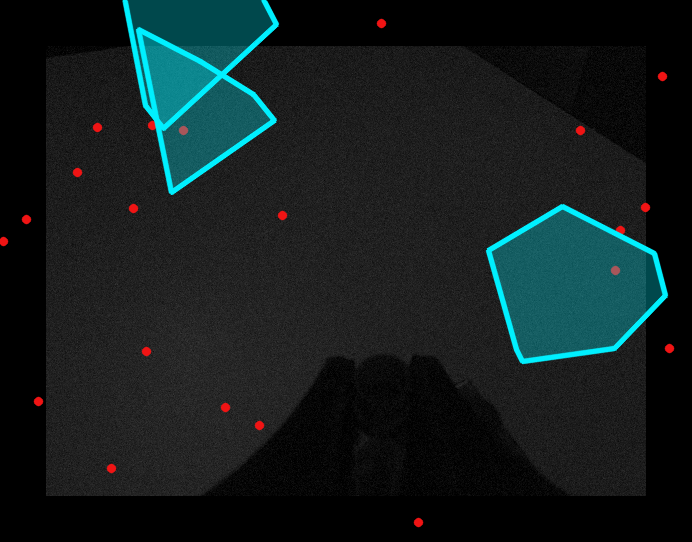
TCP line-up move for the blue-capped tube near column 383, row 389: right by 0.000 m, up by 0.009 m
